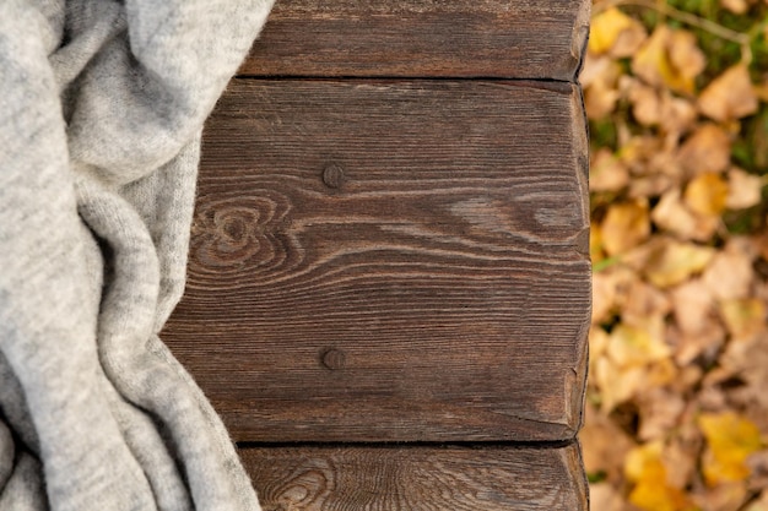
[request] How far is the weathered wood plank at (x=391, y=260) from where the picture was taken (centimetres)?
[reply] Around 50.7 centimetres
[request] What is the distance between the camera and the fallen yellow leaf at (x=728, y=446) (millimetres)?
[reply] Around 667 millimetres
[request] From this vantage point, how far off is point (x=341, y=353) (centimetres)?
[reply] Around 50.8 centimetres
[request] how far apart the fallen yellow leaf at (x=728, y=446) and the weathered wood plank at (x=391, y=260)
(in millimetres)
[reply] Around 273 millimetres
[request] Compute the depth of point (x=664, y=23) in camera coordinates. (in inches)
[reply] Around 26.6 inches
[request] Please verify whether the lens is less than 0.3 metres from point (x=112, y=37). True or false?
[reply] False
